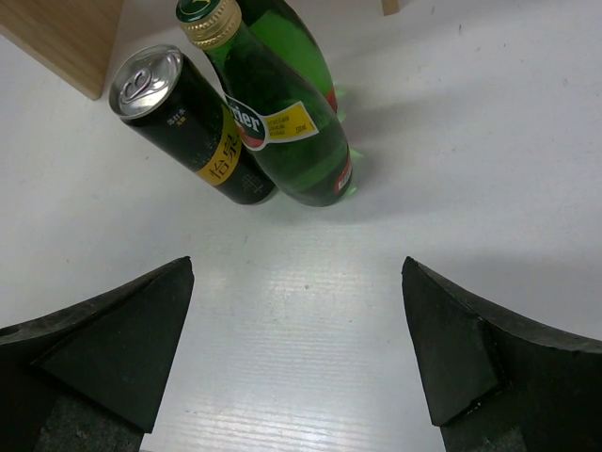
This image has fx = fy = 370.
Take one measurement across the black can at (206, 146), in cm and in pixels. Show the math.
Physical size ≈ 14.7 cm
Edge pixels: (128, 59), (257, 202)
Size in the image = √((257 - 128)² + (202 - 59)²) = 193 px
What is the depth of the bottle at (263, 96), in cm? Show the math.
Physical size ≈ 4.3 cm
Edge pixels: (234, 116), (297, 74)
Size in the image = √((297 - 234)² + (116 - 74)²) = 76 px
Depth = focal length × physical size / size in the image = 370 × 4.3 / 76 = 20.9 cm
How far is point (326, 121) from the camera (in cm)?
24.2
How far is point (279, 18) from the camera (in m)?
0.242
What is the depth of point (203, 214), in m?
0.360
